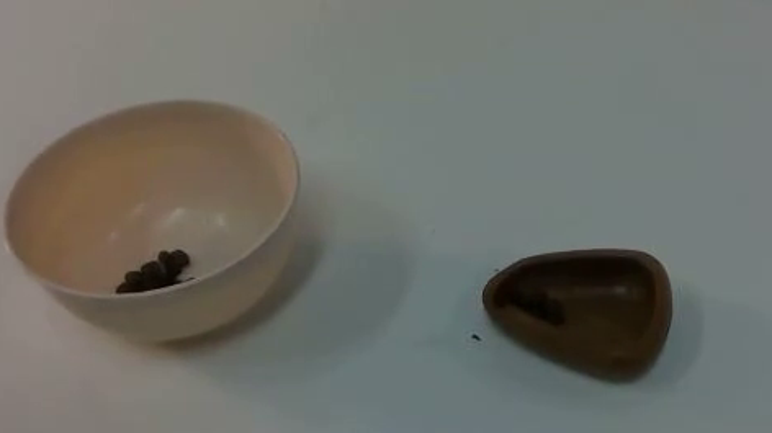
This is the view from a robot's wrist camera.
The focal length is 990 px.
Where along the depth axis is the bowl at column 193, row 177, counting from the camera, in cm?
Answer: 56.6 centimeters
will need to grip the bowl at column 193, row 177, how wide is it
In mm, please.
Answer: 138 millimeters
